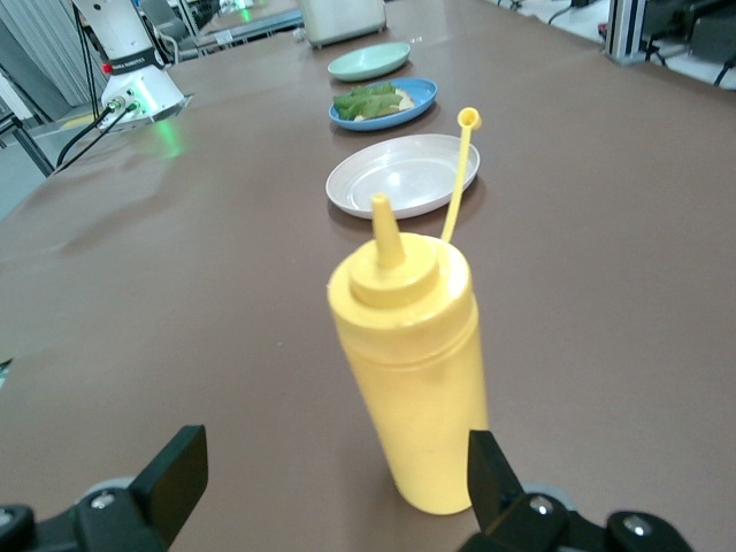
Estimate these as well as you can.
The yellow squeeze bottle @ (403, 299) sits 16.7 centimetres from the camera.
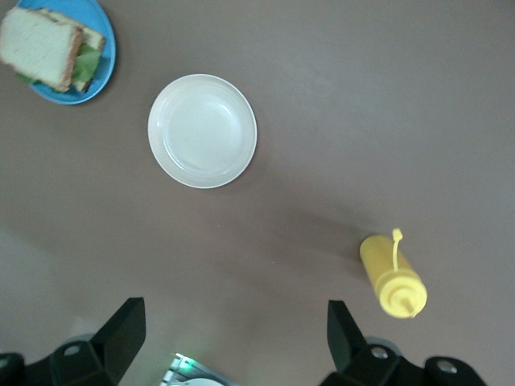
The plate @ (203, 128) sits 56.5 centimetres from the camera.
